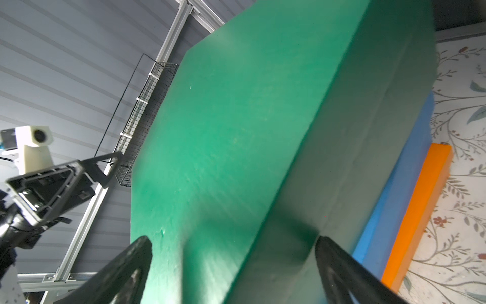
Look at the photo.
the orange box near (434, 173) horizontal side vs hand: Right.
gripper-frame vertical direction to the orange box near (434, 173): Down.
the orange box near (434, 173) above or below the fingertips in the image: Above.
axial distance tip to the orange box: 4.2 in.
